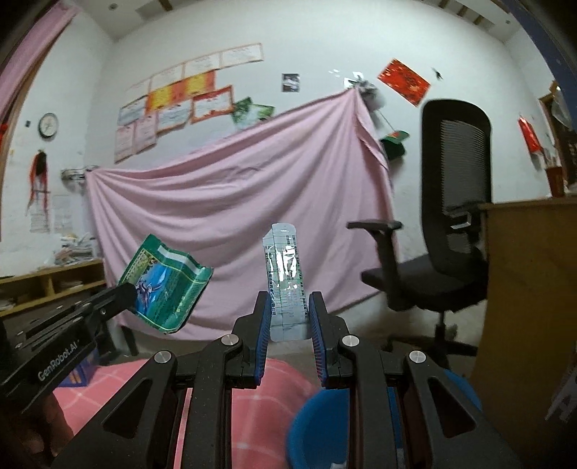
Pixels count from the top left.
The black office chair at (451, 231) has a depth from the camera of 446 mm.
Along the camera's viewing axis, pixel (220, 127) is 1090 mm out.
The picture puts pixel (275, 115) at a depth of 1074 mm.
Of the two, pixel (153, 113) and pixel (426, 305), the farther is pixel (153, 113).
From the viewpoint of this photo, pixel (174, 175) is 1063 mm away.
The actual distance between pixel (275, 115) and the black office chair at (451, 231) is close to 1029 mm.
Pixel (276, 200) is at a depth of 1055 mm.
